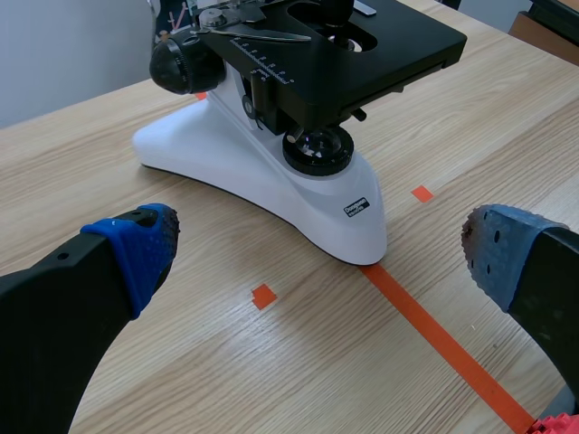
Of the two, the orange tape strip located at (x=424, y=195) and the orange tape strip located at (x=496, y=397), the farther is the orange tape strip located at (x=424, y=195).
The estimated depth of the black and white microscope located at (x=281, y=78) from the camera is 20.8 centimeters.
